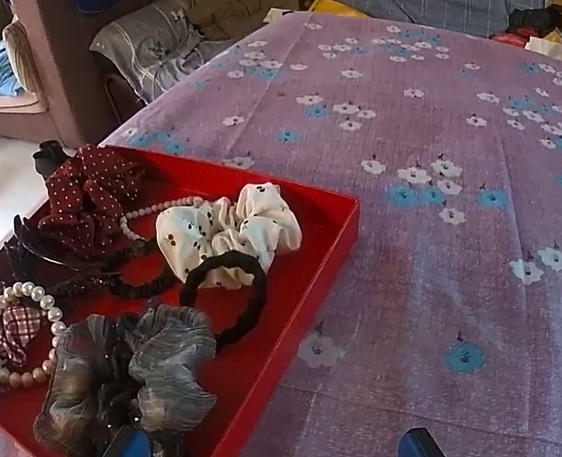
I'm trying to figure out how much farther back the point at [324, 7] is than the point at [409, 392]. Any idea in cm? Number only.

125.8

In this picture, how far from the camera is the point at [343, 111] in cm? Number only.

44.5

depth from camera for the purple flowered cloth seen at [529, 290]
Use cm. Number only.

26.7

